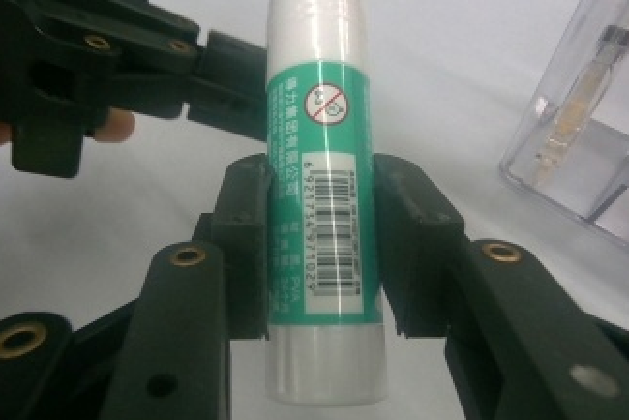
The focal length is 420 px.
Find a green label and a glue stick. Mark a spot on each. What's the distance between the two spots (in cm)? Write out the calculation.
Green label: pixel (320, 151), depth: about 9.3 cm
Glue stick: pixel (326, 331), depth: about 8.4 cm
Difference in the image plane: about 3.7 cm
Depth difference = 9.3 - 8.4 = 0.9 cm
Distance = sqrt(difference in the image plane^2 + depth difference^2) = sqrt(3.7^2 + 0.9^2) = 3.8 cm
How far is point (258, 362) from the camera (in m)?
0.156
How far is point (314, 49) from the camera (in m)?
0.100
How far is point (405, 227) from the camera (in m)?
0.080
